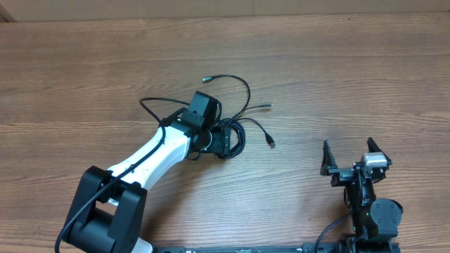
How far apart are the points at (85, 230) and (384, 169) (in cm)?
60.8
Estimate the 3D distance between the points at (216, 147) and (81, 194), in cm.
39.1
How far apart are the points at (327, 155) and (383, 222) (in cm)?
18.3
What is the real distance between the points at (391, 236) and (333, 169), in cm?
17.0
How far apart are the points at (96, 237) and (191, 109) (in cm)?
32.7
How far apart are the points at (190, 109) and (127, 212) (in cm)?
30.3
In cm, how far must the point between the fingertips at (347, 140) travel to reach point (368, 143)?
4.9
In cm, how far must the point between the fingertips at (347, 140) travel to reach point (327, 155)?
7.4
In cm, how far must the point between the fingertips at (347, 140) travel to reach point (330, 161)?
8.3
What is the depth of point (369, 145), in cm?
74.3
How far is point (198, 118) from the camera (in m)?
0.686
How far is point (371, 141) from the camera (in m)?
0.730
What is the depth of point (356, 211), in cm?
66.7
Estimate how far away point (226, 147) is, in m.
0.805
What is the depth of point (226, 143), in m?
0.807
